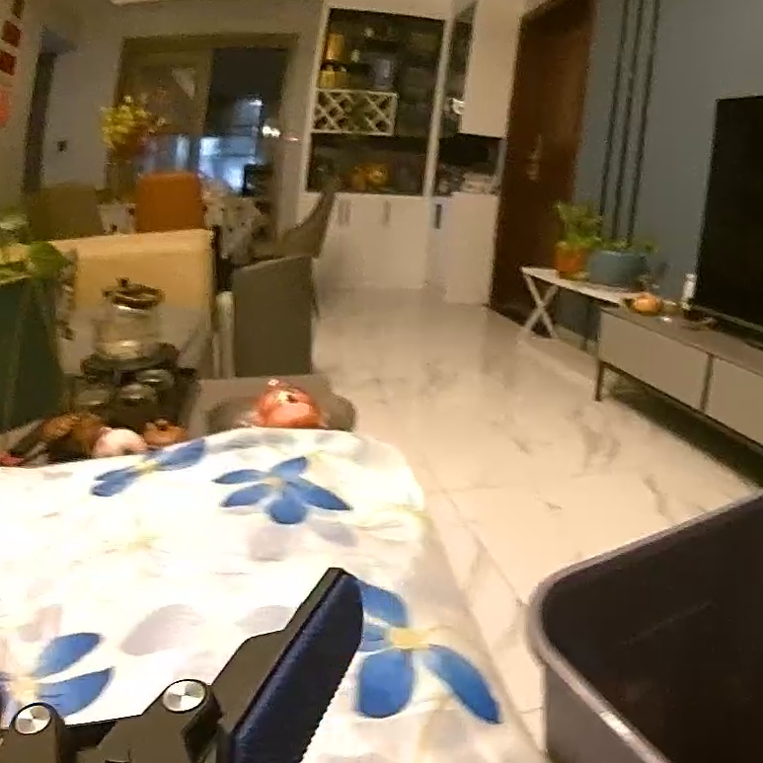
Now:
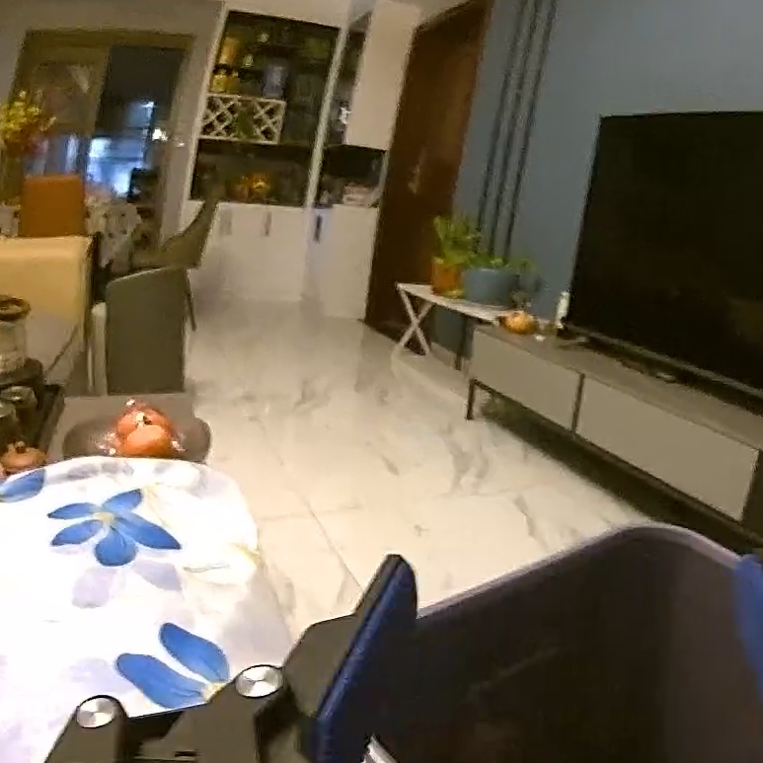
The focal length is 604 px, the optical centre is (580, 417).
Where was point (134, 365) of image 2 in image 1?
[258, 351]
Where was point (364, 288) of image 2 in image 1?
[488, 274]
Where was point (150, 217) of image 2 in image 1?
[267, 210]
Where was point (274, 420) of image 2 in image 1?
[402, 403]
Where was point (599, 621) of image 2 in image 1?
[752, 575]
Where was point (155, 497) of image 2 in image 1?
[321, 464]
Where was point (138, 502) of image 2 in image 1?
[304, 468]
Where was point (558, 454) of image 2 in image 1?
[686, 434]
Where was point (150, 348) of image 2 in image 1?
[275, 335]
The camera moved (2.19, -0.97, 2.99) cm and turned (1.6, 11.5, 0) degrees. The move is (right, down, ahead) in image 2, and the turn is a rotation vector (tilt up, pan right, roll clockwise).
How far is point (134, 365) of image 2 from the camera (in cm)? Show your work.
Match in image 1: (258, 351)
Lens distortion: too large to triangulate
Depth by eye ≈ 154.9 cm
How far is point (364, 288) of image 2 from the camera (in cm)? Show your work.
Match in image 1: (488, 274)
Lens distortion: too large to triangulate
Depth by eye ≈ 418.5 cm
